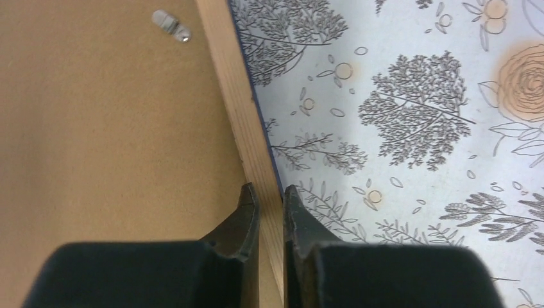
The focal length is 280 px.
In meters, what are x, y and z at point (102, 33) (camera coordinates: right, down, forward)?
(-0.095, -0.068, 0.151)

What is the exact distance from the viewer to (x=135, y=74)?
0.15 m

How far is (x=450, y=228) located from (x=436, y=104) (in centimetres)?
7.0

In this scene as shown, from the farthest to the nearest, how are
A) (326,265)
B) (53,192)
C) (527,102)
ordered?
1. (53,192)
2. (527,102)
3. (326,265)

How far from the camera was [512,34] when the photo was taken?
140mm

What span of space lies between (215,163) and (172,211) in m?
0.04

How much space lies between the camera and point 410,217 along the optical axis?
15.6 cm

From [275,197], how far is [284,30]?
90 mm

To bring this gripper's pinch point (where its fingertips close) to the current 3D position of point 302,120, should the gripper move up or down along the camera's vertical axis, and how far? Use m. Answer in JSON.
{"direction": "up", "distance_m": 0.039}

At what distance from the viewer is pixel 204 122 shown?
0.504ft

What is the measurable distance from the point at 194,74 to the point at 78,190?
0.10 meters

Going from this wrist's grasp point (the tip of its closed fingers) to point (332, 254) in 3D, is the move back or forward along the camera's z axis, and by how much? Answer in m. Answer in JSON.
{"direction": "back", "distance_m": 0.117}

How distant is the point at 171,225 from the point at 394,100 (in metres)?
0.14

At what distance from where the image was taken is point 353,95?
0.496 feet

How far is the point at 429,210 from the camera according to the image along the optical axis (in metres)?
0.15

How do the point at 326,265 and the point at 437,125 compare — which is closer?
the point at 326,265

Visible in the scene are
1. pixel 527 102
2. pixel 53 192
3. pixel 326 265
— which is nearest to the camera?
pixel 326 265

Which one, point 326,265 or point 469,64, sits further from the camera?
point 469,64

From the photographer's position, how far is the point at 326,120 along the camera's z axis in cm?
15.4

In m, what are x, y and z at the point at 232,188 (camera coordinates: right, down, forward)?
(-0.024, 0.018, 0.157)

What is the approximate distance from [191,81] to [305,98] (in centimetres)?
6.3

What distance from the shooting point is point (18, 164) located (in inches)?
6.43

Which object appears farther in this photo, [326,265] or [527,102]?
[527,102]

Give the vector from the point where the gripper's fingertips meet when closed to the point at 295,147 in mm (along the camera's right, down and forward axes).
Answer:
(13, -24, 8)

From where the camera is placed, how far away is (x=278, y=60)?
15.2 centimetres

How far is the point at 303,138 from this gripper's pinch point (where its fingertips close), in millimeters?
34

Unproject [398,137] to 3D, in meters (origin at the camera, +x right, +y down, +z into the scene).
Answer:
(0.068, -0.011, 0.152)
